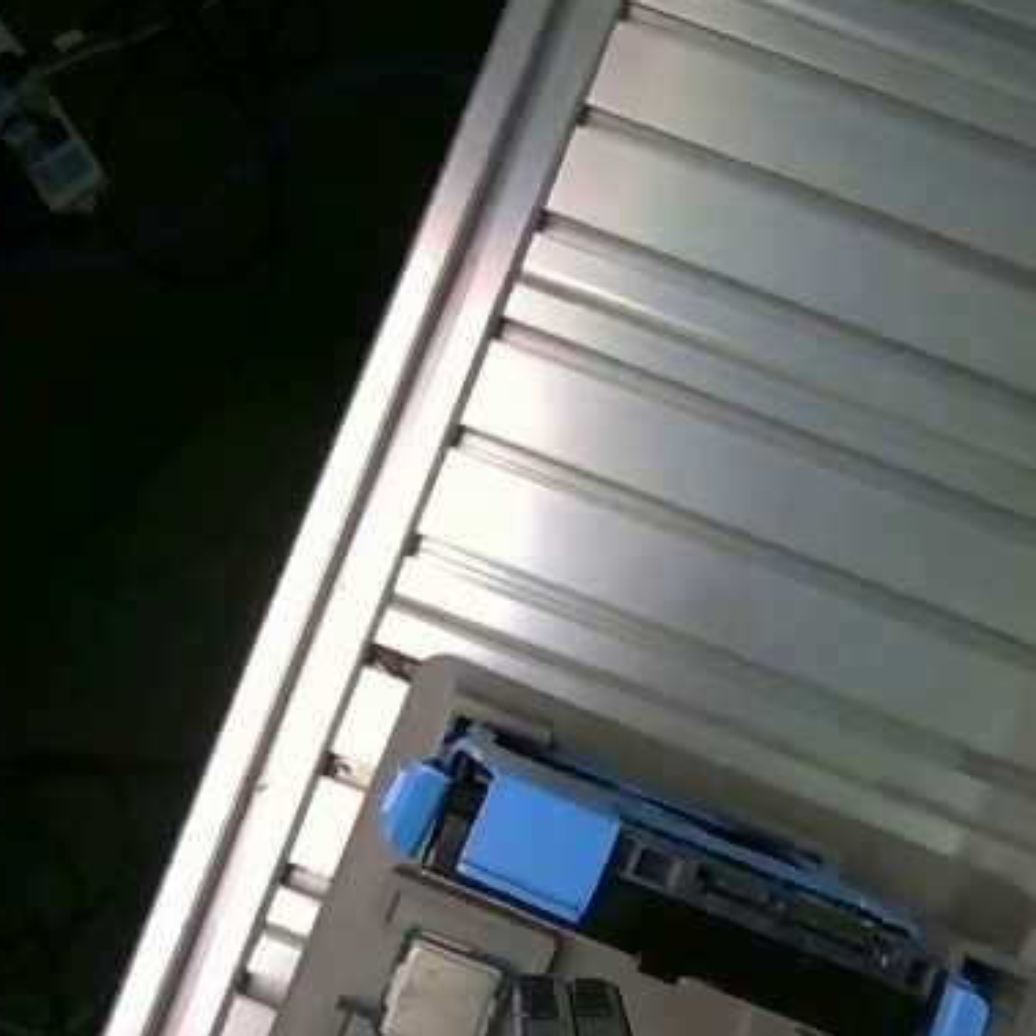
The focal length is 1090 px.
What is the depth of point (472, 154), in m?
0.370
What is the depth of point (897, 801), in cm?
36.1
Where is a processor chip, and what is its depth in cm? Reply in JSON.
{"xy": [442, 996], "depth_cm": 34.4}
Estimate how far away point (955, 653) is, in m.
0.363
